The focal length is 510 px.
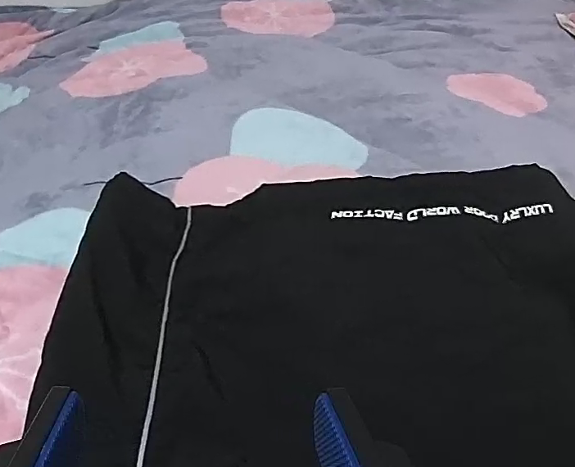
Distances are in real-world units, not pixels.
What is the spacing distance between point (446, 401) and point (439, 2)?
0.950 metres

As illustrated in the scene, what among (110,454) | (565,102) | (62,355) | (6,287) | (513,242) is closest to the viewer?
(110,454)

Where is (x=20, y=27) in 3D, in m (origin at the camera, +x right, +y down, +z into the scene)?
(-0.594, -0.490, 0.982)

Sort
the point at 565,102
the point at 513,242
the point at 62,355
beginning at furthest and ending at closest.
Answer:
the point at 565,102 > the point at 513,242 > the point at 62,355

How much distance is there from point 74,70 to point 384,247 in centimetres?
70.0

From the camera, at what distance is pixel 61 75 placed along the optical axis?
0.794 metres

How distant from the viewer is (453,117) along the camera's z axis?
0.659m

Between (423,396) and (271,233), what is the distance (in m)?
0.157

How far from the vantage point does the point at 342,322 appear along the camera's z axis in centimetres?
29.4

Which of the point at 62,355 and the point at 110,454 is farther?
the point at 62,355

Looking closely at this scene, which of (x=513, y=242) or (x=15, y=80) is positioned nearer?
(x=513, y=242)

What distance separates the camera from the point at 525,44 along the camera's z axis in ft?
2.831

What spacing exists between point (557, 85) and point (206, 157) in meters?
0.596

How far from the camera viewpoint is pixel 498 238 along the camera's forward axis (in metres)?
0.338

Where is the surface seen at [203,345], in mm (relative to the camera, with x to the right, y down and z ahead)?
(-49, 66, 293)

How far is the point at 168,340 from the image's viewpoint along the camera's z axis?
11.67 inches

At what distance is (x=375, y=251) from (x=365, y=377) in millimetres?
95

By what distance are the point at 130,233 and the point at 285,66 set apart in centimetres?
50.3

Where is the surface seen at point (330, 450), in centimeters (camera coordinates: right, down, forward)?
(1.0, 4.4, 9.8)

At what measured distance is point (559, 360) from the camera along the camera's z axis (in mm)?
268

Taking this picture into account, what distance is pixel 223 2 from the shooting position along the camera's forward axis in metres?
0.978

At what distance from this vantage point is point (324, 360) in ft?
0.906

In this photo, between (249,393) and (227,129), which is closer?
(249,393)
